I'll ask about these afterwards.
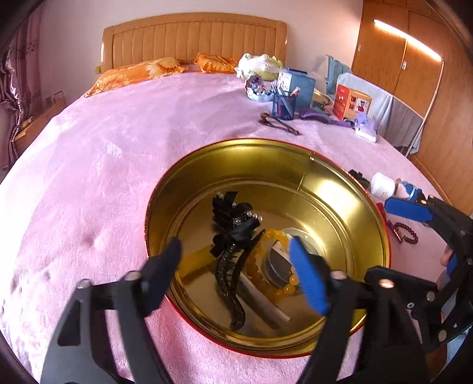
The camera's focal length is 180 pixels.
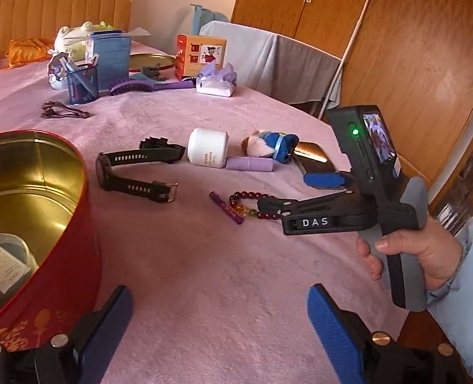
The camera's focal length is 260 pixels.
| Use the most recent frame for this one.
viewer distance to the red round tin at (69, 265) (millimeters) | 126 |
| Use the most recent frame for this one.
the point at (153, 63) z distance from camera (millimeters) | 882 |
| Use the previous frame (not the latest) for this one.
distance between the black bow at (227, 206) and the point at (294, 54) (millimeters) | 2012 |
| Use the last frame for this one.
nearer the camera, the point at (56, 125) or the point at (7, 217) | point at (7, 217) |
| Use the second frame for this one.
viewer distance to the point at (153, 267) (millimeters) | 213 |
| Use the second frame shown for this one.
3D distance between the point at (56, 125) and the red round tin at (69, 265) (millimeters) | 413 |
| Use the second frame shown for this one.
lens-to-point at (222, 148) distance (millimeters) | 371 |
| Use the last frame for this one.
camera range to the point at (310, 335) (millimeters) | 184 |
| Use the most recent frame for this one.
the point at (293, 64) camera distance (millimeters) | 1218 |
